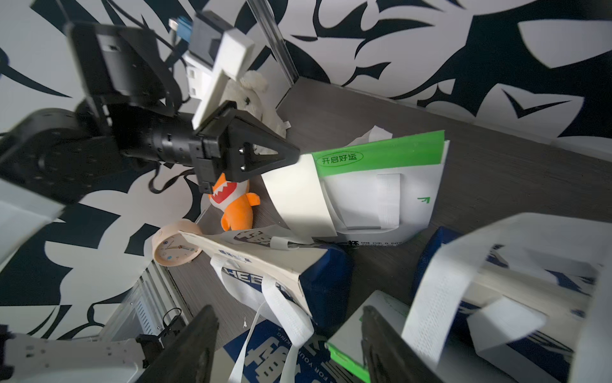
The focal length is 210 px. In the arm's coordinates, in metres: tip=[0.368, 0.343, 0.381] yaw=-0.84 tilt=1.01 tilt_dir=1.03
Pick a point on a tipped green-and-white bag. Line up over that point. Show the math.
Tipped green-and-white bag: pixel (381, 195)
Spot straight below the gripper: (381, 315)
Offset right in the image ≈ 0.042 m
Offset up in the image ≈ 0.121 m
Image right, in the arm's axes = (cos(yaw), sin(yaw)) = (cos(-0.84), sin(-0.84)) = (0.667, -0.745)
Image up, in the arm's axes = (-sin(yaw), cos(yaw)) = (0.745, 0.667)
Move = offset right · image right + offset up · image up = 0.042 · (0.667, -0.745) + 0.121 · (0.745, 0.667) = (0.118, 0.049) m
Goal = tip + move = (0.368, 0.343) + (0.118, 0.049) = (0.486, 0.392) m
Distance to move = √(0.118² + 0.049²) = 0.128 m
Already lined up (within 0.02 m)? 0.128 ≥ 0.02, so no
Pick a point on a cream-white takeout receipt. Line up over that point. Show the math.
Cream-white takeout receipt: pixel (298, 198)
Spot straight below the gripper: (381, 315)
Offset right in the image ≈ -0.062 m
Offset up in the image ≈ 0.130 m
Image right, in the arm's axes = (cos(yaw), sin(yaw)) = (cos(-0.84), sin(-0.84)) = (0.667, -0.745)
Image up, in the arm's axes = (-sin(yaw), cos(yaw)) = (0.745, 0.667)
Move = offset right · image right + offset up · image up = -0.062 · (0.667, -0.745) + 0.130 · (0.745, 0.667) = (0.055, 0.133) m
Goal = tip + move = (0.368, 0.343) + (0.055, 0.133) = (0.423, 0.476) m
Distance to move = √(0.055² + 0.133²) = 0.144 m
Already lined up (within 0.02 m)? 0.144 ≥ 0.02, so no
